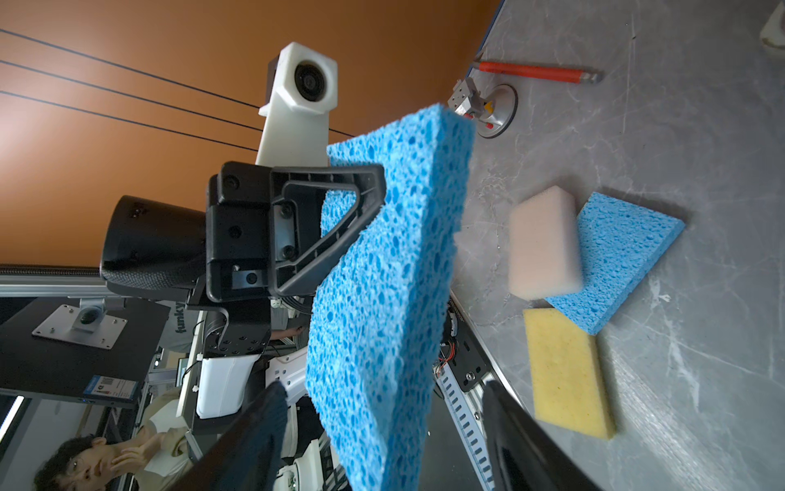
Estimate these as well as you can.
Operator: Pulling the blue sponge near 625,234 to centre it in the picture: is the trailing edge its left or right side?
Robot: right
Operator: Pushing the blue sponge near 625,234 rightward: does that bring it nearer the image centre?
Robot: no
